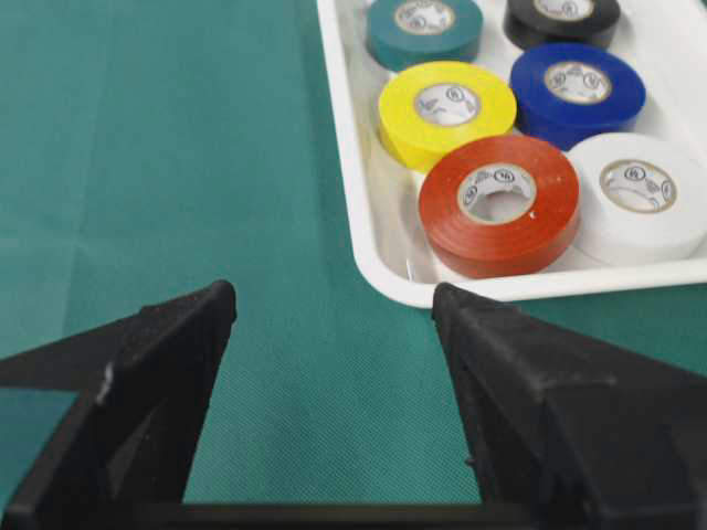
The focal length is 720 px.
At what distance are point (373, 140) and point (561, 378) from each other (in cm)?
31.2

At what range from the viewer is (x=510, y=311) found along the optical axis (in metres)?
0.126

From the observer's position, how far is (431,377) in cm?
30.9

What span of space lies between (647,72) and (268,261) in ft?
0.859

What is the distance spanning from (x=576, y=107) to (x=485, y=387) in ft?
0.995

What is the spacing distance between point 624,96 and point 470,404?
315 millimetres

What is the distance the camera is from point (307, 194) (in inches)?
14.82

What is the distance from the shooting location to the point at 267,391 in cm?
30.6

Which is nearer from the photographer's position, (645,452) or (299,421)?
(645,452)

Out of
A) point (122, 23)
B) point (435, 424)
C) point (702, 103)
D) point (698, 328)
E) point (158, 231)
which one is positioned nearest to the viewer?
point (435, 424)

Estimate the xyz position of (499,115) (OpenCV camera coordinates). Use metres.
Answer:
(0.080, -0.085, 0.381)

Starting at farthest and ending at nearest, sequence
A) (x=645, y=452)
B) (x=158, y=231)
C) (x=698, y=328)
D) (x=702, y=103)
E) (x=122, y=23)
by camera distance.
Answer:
(x=122, y=23) > (x=702, y=103) > (x=158, y=231) > (x=698, y=328) > (x=645, y=452)

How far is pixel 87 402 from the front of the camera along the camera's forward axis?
3.33 inches

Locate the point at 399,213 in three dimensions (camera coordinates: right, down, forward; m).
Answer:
(0.025, -0.032, 0.365)

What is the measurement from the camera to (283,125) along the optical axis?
16.12 inches

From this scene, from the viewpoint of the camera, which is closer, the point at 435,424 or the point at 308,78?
the point at 435,424

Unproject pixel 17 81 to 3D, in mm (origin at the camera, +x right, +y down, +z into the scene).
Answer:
(-203, -119, 437)

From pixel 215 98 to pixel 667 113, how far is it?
0.262 m

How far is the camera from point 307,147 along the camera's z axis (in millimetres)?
398

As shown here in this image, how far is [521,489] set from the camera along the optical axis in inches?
4.56

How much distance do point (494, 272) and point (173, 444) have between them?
0.226 m

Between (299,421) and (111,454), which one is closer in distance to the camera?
(111,454)

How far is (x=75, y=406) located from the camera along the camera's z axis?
0.083 metres
